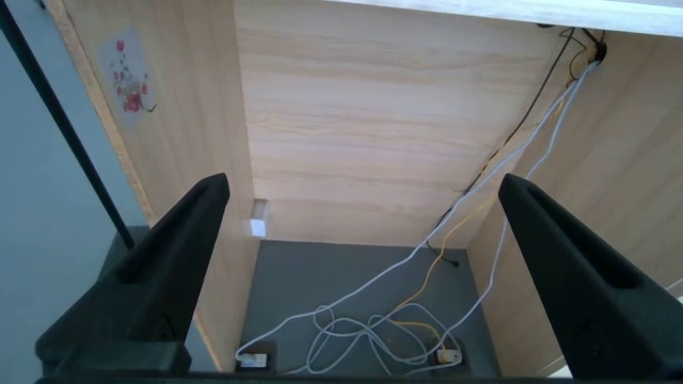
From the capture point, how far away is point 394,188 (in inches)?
42.01

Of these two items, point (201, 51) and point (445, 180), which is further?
point (445, 180)

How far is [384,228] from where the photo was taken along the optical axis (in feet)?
3.94

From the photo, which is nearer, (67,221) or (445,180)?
(445,180)

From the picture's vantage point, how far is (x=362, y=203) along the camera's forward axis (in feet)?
3.63

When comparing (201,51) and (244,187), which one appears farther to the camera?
(244,187)

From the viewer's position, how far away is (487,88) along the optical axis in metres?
0.84

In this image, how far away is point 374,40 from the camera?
29.64 inches

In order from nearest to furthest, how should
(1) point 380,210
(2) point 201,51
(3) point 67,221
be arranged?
(2) point 201,51 → (1) point 380,210 → (3) point 67,221

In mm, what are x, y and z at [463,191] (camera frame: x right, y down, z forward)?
(367, -32, 1088)

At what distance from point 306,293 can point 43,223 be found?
3.438 feet

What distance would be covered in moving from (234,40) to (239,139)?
0.693ft

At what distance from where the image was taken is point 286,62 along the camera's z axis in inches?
30.58

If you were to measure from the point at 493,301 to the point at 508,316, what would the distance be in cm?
8.0

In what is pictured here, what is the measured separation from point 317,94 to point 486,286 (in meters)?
0.80

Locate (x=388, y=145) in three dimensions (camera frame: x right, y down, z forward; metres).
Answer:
(0.123, -0.149, 0.952)

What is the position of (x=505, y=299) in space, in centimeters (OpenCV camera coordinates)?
(47.4, 28.4, 104.9)

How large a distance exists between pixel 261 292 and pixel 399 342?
445 mm

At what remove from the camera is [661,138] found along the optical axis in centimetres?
62.7

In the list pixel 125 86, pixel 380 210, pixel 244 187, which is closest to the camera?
pixel 125 86

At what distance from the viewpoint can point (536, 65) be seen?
2.650ft

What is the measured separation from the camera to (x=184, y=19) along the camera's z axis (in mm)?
457

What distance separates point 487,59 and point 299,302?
2.755 ft
